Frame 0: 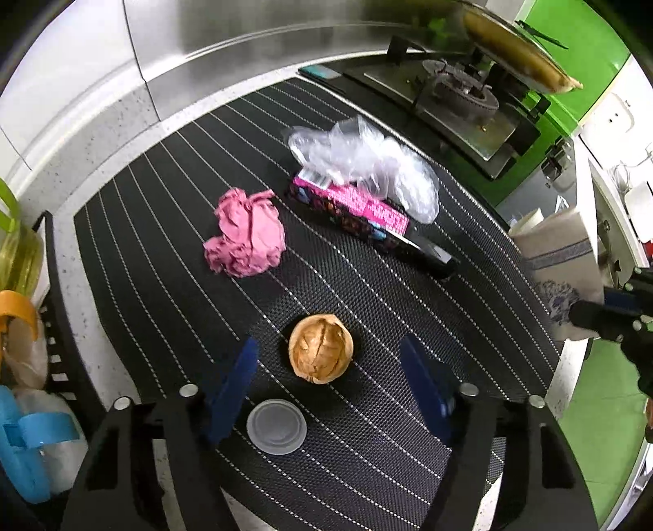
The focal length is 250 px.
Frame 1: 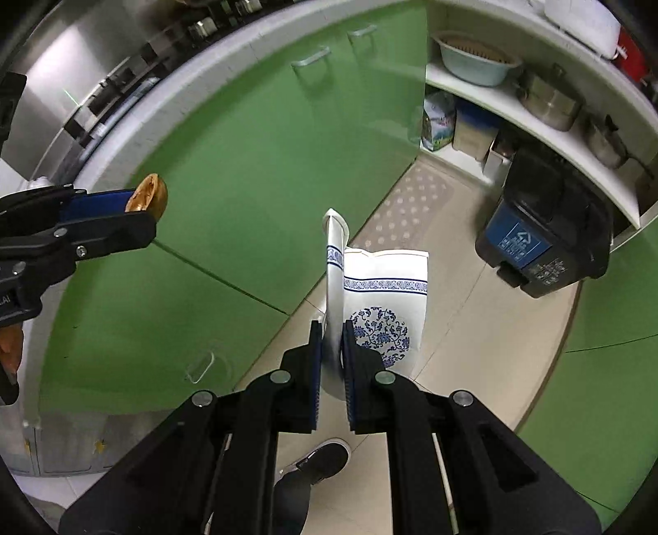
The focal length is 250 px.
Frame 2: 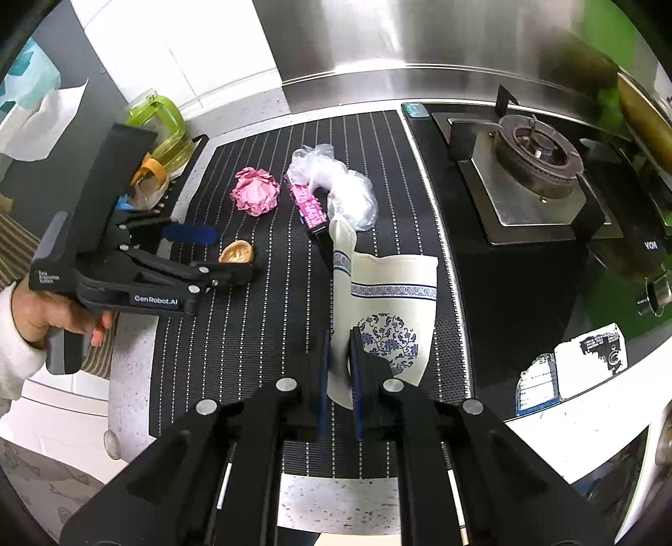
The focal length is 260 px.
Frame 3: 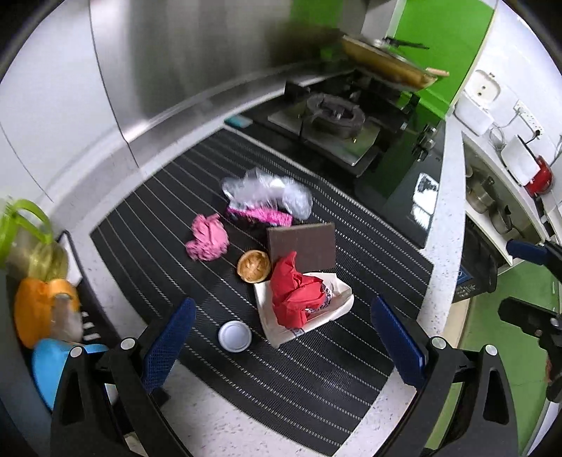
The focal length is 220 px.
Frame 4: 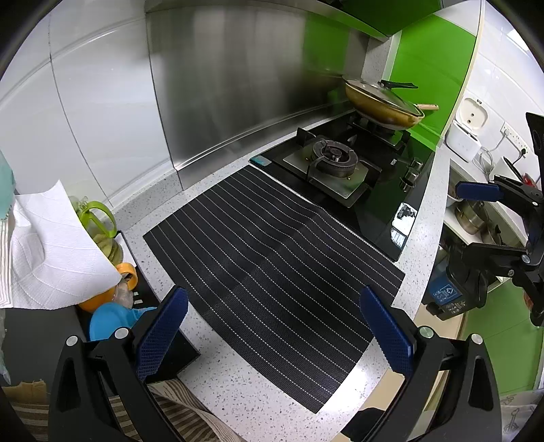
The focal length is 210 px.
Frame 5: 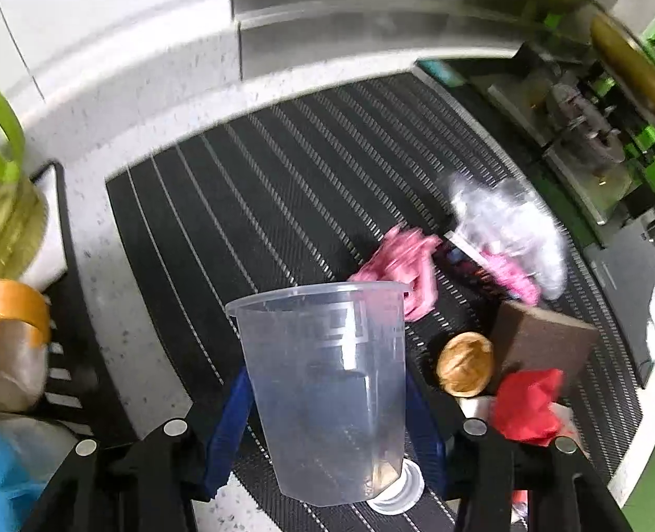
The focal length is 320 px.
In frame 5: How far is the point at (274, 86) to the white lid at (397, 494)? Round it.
roughly 0.31 metres
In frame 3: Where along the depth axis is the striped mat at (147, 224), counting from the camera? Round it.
I'd estimate 0.25 metres.
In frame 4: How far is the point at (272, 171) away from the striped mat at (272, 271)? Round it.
Close to 0.25 metres.
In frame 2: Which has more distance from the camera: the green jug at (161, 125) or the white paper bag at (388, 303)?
the green jug
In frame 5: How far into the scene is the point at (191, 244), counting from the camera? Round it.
Close to 0.18 metres.
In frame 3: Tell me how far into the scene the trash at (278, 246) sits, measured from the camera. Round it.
The depth is 0.22 metres.
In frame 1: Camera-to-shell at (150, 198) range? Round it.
Looks like 0.10 metres.
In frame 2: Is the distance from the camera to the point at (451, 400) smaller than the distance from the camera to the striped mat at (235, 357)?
yes
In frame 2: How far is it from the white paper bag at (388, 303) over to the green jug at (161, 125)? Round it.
Approximately 0.48 metres.
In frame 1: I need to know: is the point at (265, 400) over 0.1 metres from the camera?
no
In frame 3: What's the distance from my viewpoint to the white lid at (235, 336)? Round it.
Close to 0.20 metres.
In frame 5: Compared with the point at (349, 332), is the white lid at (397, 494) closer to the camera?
no
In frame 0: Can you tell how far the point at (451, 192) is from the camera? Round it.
Looks like 0.20 metres.
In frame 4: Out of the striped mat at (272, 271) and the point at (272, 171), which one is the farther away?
The point at (272, 171).
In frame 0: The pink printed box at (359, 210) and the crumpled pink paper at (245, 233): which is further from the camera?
I think the pink printed box.
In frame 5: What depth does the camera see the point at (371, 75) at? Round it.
Estimated at 0.27 metres.
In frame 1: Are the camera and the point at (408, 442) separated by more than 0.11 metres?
no
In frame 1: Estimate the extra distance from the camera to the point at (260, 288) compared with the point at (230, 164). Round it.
0.26 metres more distance.
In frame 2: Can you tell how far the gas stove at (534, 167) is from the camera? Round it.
About 0.19 metres from the camera.
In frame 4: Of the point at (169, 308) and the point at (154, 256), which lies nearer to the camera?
The point at (169, 308).
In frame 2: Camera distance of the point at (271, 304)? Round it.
Around 0.22 metres.
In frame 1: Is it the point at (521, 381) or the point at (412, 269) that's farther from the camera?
My answer is the point at (521, 381).
